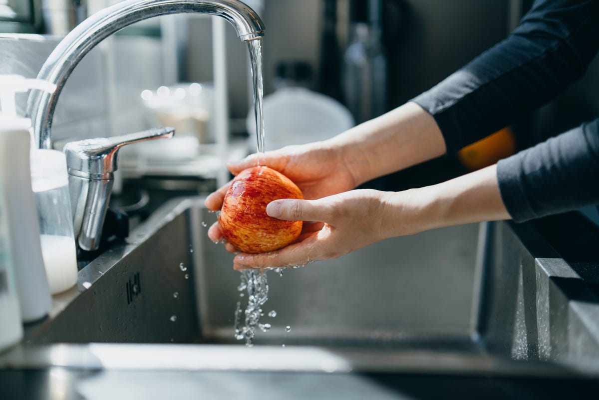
**Question:** Estimate how far the faucet lever @ column 97, row 180 lies from the sink basin @ column 300, row 298 in the physical scene. Answer in meters. Answer in JSON.
**Answer:** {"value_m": 0.292}

**Question:** Across, is the red apple @ column 253, row 213 bigger than 0.1 m? Answer in JSON.
**Answer:** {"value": false}

**Question:** How far away does the faucet lever @ column 97, row 180 sit from the point where this was shot? Answer in meters. Answer in JSON.
**Answer:** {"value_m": 0.654}

**Question:** Of the sink basin @ column 300, row 298 and the clear glass jar @ column 54, row 217, which is a longer way from the camera? Answer in JSON.
**Answer:** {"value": "sink basin"}

